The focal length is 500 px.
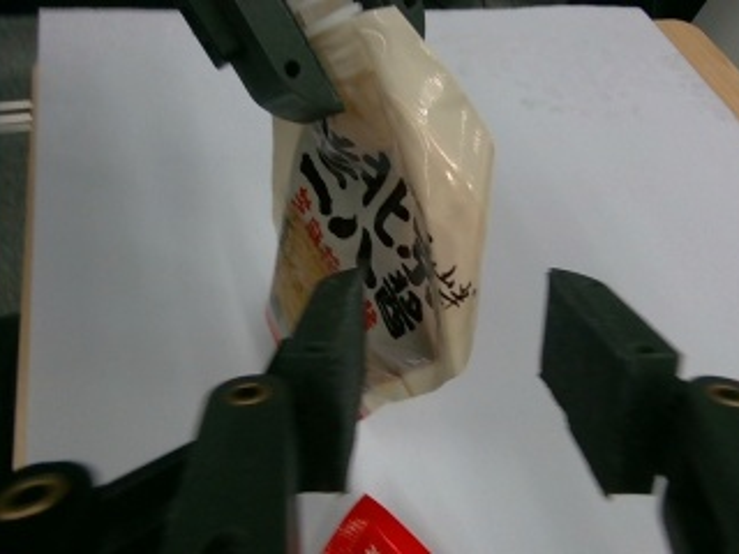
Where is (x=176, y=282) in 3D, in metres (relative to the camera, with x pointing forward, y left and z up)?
(0.262, 0.097, -0.003)

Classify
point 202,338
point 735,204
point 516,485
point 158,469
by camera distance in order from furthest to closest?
point 735,204, point 202,338, point 516,485, point 158,469

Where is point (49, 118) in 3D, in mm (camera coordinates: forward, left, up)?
(314, 190, 94)

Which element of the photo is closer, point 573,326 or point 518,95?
point 573,326

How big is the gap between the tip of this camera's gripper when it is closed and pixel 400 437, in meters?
0.136

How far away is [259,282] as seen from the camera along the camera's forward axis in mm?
266

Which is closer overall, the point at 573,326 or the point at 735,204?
the point at 573,326

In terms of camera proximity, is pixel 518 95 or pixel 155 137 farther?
pixel 518 95

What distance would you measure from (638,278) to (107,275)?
11.57 inches

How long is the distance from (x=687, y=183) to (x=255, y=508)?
0.384 meters

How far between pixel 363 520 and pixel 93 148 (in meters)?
0.256

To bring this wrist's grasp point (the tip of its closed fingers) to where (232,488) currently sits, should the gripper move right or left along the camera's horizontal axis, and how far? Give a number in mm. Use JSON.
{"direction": "left", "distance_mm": 33}

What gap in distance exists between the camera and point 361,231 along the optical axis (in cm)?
12.9

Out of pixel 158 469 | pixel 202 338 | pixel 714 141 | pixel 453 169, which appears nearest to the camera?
pixel 158 469

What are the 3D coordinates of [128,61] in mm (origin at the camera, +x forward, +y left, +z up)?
(348, 160, 145)

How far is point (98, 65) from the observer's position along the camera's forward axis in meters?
0.343

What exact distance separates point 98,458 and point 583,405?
0.206m

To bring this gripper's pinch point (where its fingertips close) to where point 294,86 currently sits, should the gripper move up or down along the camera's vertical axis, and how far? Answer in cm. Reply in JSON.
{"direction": "up", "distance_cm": 4.2}

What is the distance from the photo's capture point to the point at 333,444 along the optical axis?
7.5 centimetres

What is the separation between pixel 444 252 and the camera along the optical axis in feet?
0.315

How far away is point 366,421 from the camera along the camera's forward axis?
23.2cm

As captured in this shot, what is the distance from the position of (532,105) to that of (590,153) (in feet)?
0.191

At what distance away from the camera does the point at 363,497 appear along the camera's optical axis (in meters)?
0.198

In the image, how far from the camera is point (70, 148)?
303 mm

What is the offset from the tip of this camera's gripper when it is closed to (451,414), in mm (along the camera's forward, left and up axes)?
(126, -21, -59)

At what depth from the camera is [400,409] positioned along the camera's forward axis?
23.6 cm

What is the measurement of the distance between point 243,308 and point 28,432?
10.0cm
